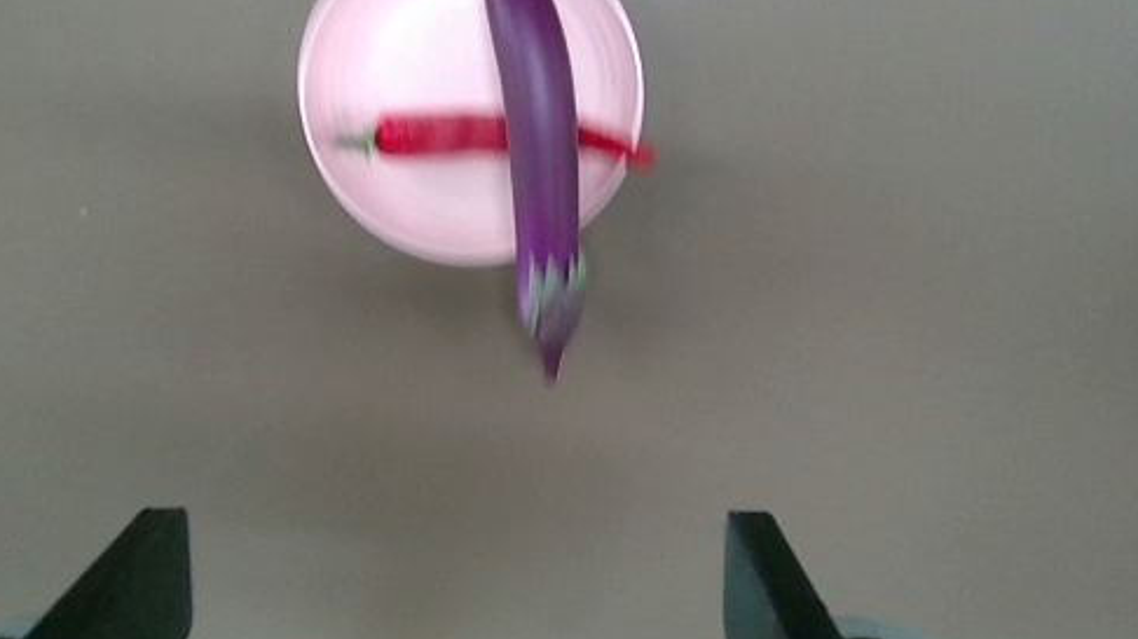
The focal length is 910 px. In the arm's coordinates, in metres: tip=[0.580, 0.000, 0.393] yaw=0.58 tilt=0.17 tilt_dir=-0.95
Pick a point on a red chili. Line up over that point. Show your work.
Red chili: at (455, 132)
Where the gripper would land: (494, 125)
Error right in the picture ~ -0.023 m
Error up in the picture ~ -0.003 m
Picture right, in the arm's axes = (cos(yaw), sin(yaw)) = (cos(0.58), sin(0.58)) = (0.836, 0.548)
Picture up, in the arm's axes = (-sin(yaw), cos(yaw)) = (-0.548, 0.836)
Move = error right * picture right + error up * picture up = -0.023 * (0.836, 0.548) + (-0.003) * (-0.548, 0.836) = (-0.018, -0.015) m
New position = tip + move = (0.580, 0.000) + (-0.018, -0.015) = (0.562, -0.015) m
Distance to move = sqrt((-0.018)**2 + (-0.015)**2) = 0.023 m
Lined up already (within 0.02 m)? 0.023 >= 0.02, so no
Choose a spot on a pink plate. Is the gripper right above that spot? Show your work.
Pink plate: at (399, 31)
Where the gripper would land: (494, 125)
Error right in the picture ~ -0.055 m
Error up in the picture ~ 0.056 m
Picture right, in the arm's axes = (cos(yaw), sin(yaw)) = (cos(0.58), sin(0.58)) = (0.836, 0.548)
Picture up, in the arm's axes = (-sin(yaw), cos(yaw)) = (-0.548, 0.836)
Move = error right * picture right + error up * picture up = -0.055 * (0.836, 0.548) + 0.056 * (-0.548, 0.836) = (-0.077, 0.017) m
New position = tip + move = (0.580, 0.000) + (-0.077, 0.017) = (0.503, 0.017) m
Distance to move = sqrt((-0.077)**2 + 0.017**2) = 0.079 m
Lined up (within 0.02 m)? 0.079 >= 0.02, so no
